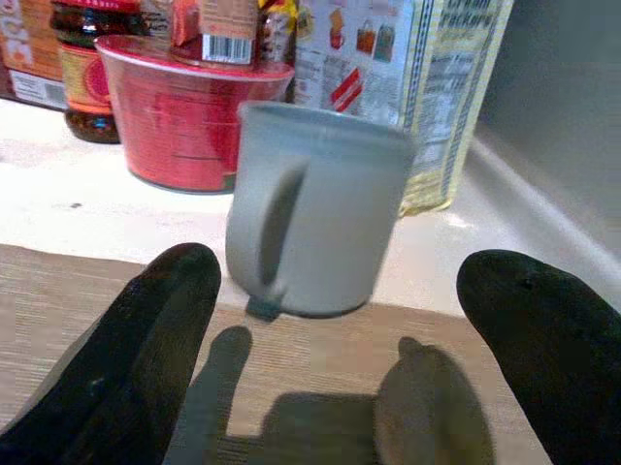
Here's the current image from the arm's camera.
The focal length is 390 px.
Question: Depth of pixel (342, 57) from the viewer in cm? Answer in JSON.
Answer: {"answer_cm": 27.3}

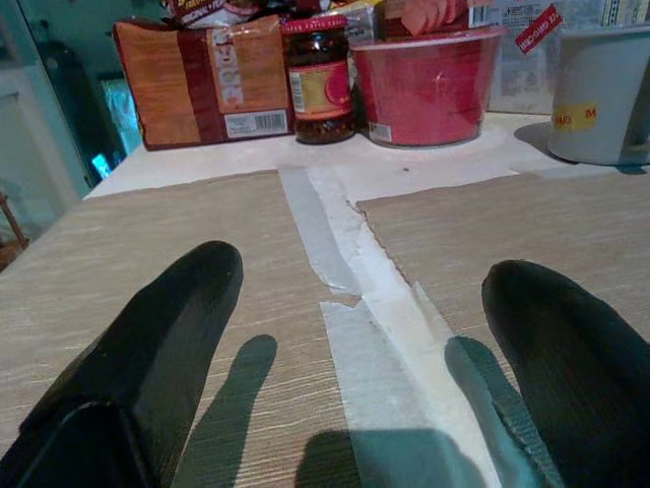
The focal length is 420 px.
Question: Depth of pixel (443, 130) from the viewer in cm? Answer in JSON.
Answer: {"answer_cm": 34.4}

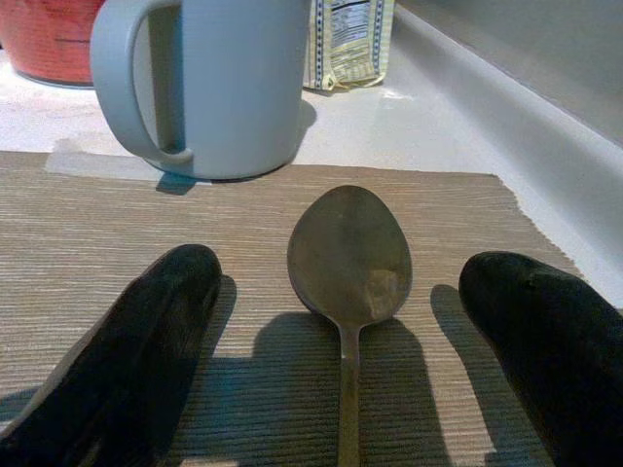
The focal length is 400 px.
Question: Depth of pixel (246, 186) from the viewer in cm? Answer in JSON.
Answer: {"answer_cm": 16.8}

